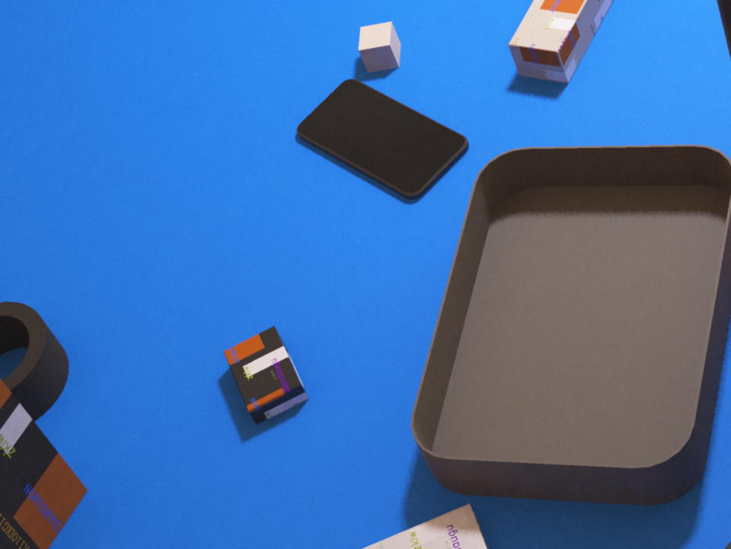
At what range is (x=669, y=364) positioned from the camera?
1.473 m

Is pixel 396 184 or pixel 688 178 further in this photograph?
pixel 396 184

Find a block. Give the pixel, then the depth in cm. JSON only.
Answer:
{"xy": [379, 46], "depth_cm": 175.2}

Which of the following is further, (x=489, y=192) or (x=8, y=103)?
(x=8, y=103)

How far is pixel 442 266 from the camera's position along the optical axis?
1607 mm

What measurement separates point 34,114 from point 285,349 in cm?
46.1

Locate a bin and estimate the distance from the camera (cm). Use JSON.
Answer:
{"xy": [582, 326], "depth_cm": 152.0}

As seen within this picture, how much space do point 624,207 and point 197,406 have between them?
39.0 cm

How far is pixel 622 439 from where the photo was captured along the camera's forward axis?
144.4cm

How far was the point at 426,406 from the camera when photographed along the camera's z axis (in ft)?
4.853

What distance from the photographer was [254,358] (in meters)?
1.580

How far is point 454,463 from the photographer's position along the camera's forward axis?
1424 millimetres

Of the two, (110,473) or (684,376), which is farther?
(110,473)

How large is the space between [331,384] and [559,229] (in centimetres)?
22.8

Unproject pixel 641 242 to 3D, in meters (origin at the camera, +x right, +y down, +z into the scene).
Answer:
(0.224, -0.026, 1.554)

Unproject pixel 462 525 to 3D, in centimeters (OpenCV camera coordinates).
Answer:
(7.2, 18.7, 142.9)

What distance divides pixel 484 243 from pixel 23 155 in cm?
50.8

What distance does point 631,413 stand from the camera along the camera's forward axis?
145.6cm

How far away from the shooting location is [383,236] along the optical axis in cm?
164.8
